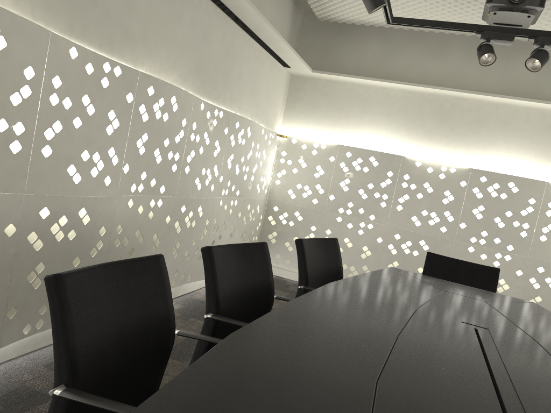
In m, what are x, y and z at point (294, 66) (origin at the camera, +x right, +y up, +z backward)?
(0.18, 1.29, -4.42)

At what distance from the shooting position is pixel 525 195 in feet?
13.2

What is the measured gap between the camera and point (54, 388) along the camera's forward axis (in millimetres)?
970

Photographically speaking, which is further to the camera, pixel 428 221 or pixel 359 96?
pixel 359 96

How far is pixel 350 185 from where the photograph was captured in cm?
449

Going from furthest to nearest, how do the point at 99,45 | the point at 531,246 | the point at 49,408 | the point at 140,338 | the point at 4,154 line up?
the point at 531,246, the point at 99,45, the point at 4,154, the point at 140,338, the point at 49,408

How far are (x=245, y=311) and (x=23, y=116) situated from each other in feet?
3.70

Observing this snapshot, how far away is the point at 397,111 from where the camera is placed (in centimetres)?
449

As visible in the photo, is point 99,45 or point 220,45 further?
point 220,45

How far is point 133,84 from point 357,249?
108 inches

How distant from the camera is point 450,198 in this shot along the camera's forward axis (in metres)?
4.35

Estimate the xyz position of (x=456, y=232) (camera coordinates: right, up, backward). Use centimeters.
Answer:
(159, -23, -420)

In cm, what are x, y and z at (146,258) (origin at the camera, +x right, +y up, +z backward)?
(-35, -14, -129)

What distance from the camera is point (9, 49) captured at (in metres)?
1.70

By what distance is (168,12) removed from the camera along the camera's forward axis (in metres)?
2.65

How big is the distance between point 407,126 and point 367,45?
34.4 inches

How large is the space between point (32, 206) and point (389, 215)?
10.4 ft

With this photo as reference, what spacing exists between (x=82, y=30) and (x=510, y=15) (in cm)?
245

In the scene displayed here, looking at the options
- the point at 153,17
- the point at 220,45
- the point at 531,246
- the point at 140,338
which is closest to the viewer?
the point at 140,338

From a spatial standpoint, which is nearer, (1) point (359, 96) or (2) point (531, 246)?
(2) point (531, 246)

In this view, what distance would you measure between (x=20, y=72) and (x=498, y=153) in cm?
381

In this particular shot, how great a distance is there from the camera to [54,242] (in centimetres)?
212

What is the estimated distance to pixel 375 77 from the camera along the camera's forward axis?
14.9ft
